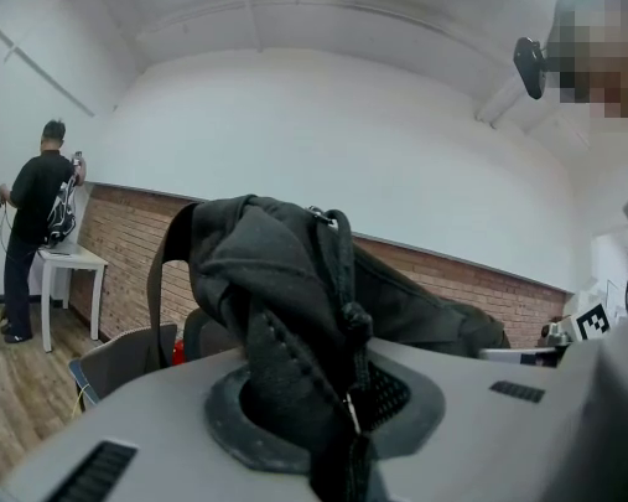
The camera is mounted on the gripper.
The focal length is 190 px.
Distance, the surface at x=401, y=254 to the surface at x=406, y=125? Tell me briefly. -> 0.899 m
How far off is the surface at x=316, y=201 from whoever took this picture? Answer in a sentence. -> It's 1.020 m away.
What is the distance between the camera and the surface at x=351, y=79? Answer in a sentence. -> It's 1.099 m away.
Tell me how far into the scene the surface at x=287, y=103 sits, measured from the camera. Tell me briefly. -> Close to 1.079 m.
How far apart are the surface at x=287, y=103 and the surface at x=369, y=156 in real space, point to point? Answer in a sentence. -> The distance is about 0.691 m.
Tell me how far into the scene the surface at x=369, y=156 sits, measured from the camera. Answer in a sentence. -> That's 1.041 m.
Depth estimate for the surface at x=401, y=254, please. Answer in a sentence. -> I'd say 1.104 m.
